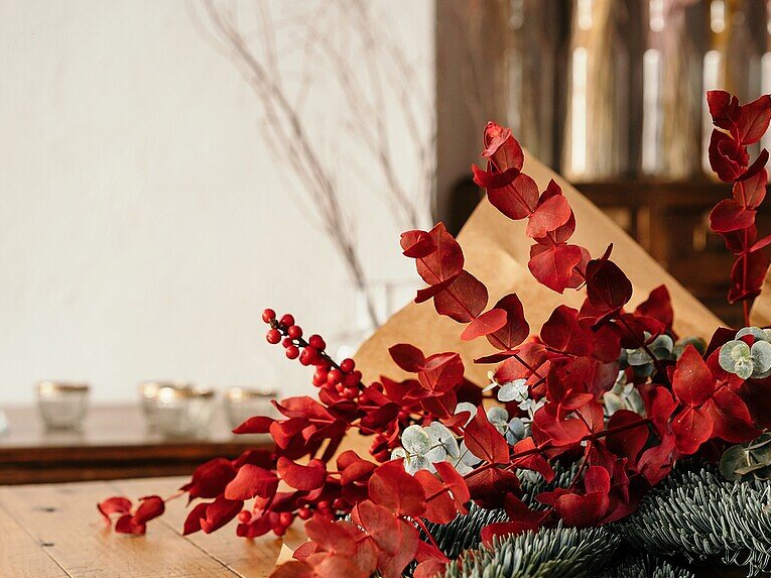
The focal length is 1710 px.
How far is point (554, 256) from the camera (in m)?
1.175
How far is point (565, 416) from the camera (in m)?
1.202
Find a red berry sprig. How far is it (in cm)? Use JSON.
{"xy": [313, 355], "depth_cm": 124.3}
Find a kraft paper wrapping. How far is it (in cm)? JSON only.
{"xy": [511, 275], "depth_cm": 140.6}
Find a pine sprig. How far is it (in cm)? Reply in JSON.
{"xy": [750, 528], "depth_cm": 118.8}
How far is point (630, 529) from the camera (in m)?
1.232
